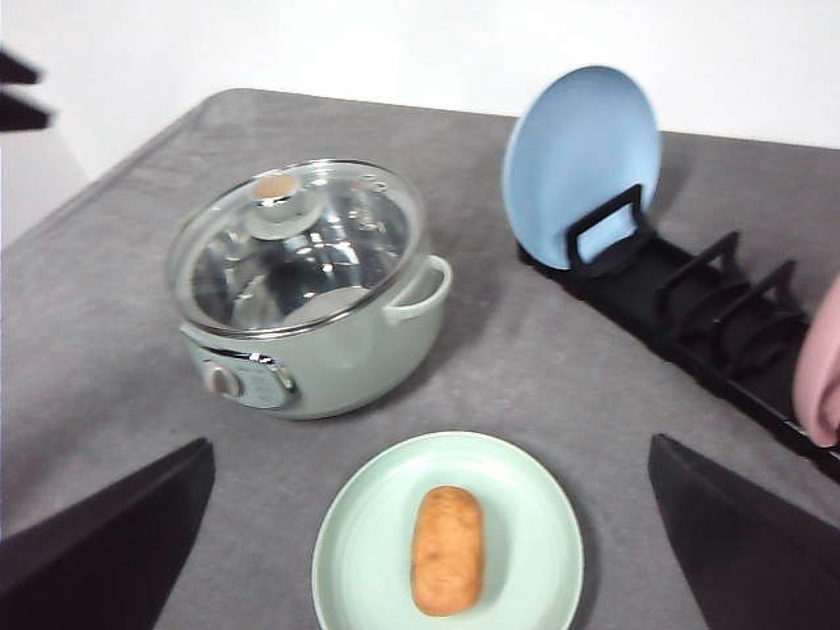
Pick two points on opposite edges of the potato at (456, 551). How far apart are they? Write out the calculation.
Real size ≈ 5.1 cm
Opposite edges: (411, 551), (483, 551)
Size in the image = 483 - 411 = 72 px
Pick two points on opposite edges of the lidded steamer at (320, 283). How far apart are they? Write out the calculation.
Real size ≈ 22.9 cm
Opposite edges: (187, 348), (425, 234)
Size in the image = √((425 - 187)² + (348 - 234)²) = 264 px
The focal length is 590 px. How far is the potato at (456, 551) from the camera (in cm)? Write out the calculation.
Distance = focal length · real size / size in the image = 590 · 5.1 / 72 = 41.8 cm
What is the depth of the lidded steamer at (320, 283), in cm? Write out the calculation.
Distance = focal length · real size / size in the image = 590 · 22.9 / 264 = 51.2 cm
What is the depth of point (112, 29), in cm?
116.3
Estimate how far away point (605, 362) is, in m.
0.565
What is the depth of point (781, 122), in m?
0.740
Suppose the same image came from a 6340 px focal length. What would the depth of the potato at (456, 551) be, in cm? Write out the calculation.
Distance = focal length · real size / size in the image = 6340 · 5.1 / 72 = 449.1 cm
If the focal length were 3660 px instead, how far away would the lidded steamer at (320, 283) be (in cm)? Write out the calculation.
Distance = focal length · real size / size in the image = 3660 · 22.9 / 264 = 317.5 cm
